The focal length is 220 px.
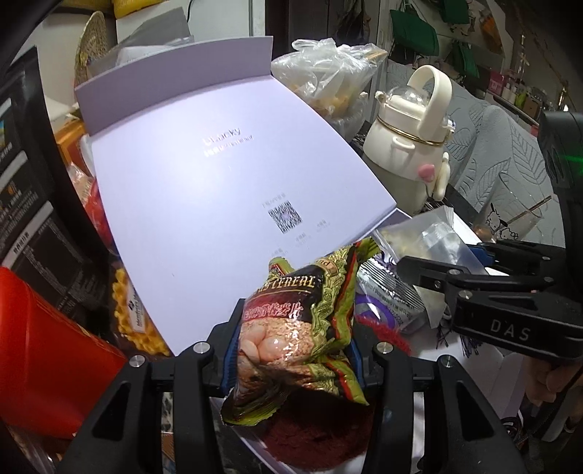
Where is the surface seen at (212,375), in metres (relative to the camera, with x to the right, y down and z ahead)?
(-0.027, 0.044, 0.065)

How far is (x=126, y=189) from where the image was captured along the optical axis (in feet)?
0.42

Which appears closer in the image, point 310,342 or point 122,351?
point 310,342

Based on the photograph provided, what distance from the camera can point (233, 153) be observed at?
0.533 ft

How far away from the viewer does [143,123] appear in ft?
0.48

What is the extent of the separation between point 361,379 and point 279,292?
4.4 centimetres

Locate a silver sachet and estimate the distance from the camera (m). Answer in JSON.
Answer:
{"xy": [386, 295], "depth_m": 0.141}

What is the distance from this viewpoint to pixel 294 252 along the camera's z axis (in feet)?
0.50

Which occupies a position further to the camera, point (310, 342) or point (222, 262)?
point (222, 262)

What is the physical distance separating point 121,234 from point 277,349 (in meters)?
0.13

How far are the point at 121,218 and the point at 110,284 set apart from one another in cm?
8.0

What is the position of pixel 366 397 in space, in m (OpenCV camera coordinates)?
(0.027, 0.053, 0.063)

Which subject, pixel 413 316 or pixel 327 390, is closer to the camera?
pixel 327 390

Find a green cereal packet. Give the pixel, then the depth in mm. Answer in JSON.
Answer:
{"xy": [299, 328], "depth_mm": 70}

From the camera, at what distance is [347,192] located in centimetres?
18.4

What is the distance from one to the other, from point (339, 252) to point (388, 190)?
0.17 m

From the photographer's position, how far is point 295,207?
16.3 centimetres

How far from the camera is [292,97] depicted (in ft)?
0.69

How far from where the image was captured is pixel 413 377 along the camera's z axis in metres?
0.06
